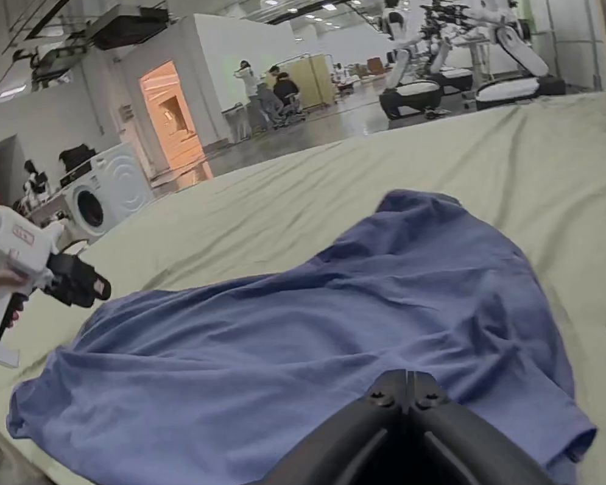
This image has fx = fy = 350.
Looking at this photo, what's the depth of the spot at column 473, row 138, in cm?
69.7 cm.
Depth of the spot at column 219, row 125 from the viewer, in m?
About 7.439 m.
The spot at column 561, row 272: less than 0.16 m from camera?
no
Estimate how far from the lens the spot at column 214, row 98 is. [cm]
I'd estimate 715.6 cm.
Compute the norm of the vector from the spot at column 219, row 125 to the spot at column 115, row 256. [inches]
Looks like 281.3 in.
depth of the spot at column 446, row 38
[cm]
Roughly 410.9 cm from the viewpoint.
